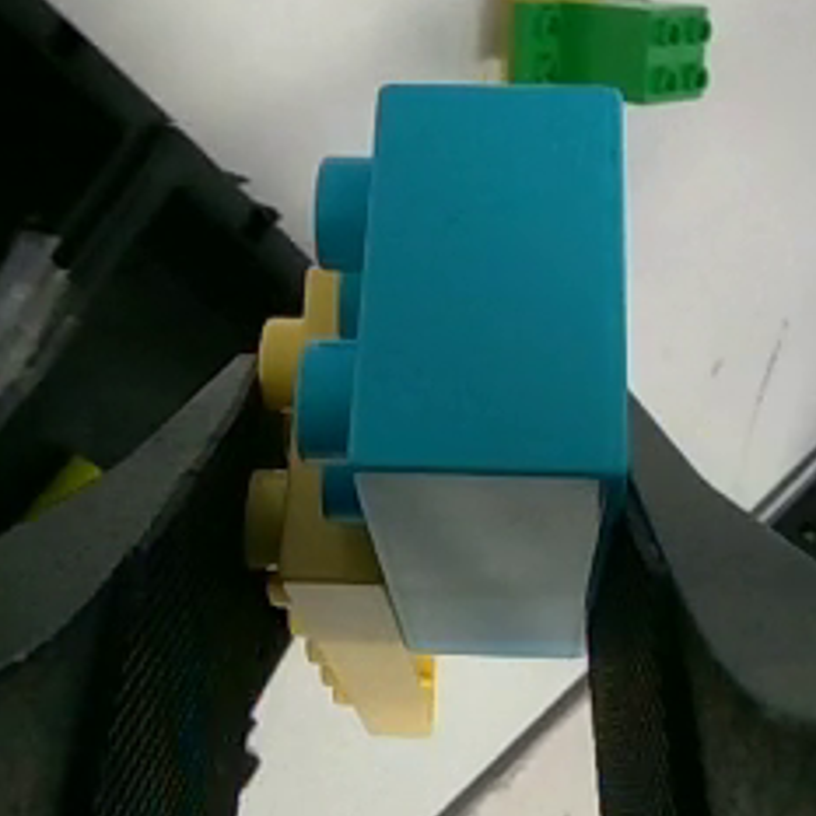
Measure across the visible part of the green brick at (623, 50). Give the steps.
True span ≈ 6.4 cm
Edges: (513, 50), (705, 50)
Span in pixels = 705 - 513 = 192 px
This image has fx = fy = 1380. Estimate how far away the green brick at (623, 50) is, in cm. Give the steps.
Depth = focal length × true span / span in pixels = 1380 × 6.4 / 192 = 46.0 cm
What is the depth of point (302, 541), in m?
0.122
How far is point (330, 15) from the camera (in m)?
0.430
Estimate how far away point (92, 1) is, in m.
0.372
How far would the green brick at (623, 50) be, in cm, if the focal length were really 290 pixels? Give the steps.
Depth = focal length × true span / span in pixels = 290 × 6.4 / 192 = 9.7 cm
